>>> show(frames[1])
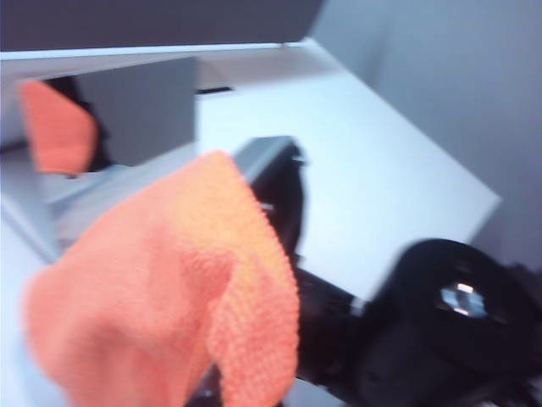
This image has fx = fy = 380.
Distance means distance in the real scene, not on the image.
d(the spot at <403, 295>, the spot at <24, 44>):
702mm
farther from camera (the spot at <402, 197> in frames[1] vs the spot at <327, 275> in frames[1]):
the spot at <402, 197> in frames[1]
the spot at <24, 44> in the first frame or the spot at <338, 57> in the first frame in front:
the spot at <24, 44> in the first frame
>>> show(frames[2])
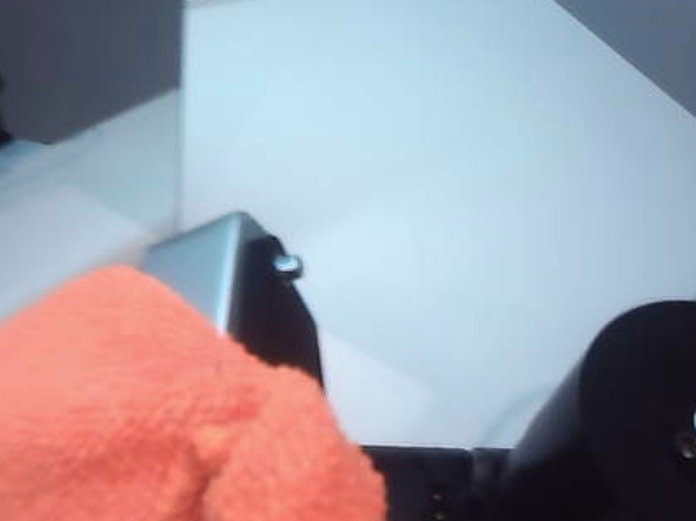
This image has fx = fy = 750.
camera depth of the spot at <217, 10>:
766mm
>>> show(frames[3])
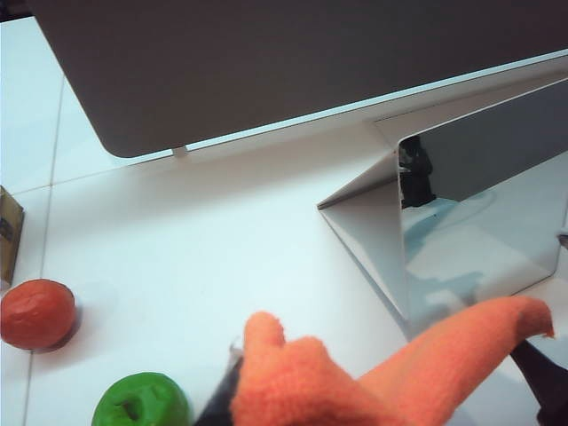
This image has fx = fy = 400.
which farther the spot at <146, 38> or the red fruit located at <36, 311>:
the spot at <146, 38>
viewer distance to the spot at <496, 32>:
670mm
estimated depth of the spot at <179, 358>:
435mm
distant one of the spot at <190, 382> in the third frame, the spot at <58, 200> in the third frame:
the spot at <58, 200> in the third frame
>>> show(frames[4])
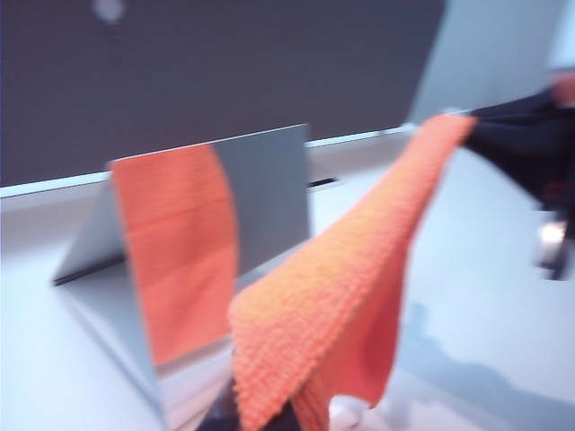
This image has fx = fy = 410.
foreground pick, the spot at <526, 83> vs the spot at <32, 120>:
the spot at <32, 120>
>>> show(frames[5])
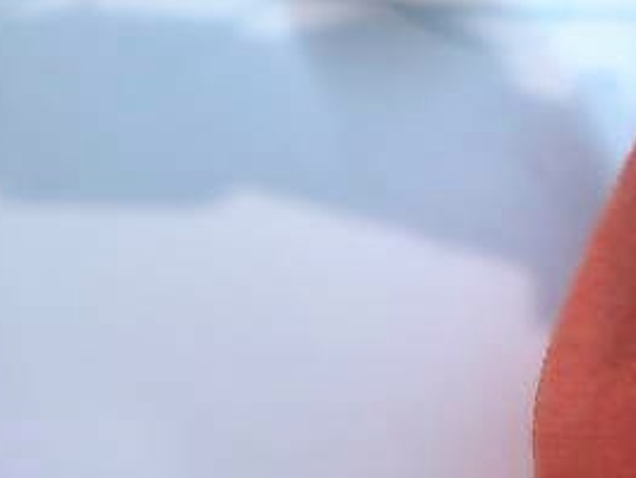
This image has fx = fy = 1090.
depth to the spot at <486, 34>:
396mm
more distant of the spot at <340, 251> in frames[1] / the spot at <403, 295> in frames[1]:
the spot at <340, 251> in frames[1]
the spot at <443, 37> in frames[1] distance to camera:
1177mm
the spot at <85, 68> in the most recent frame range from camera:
382mm
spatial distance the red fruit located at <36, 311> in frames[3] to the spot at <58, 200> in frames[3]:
252mm
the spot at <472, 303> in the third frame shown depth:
436mm
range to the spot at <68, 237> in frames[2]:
456mm
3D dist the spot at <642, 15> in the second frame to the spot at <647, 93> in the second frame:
229mm
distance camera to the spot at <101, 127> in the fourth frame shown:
574mm
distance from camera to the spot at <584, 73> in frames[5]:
389mm
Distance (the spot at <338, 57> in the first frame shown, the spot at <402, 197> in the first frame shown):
805mm
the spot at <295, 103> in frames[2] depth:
723mm
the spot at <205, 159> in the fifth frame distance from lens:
365mm
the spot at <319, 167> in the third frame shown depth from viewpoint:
619mm
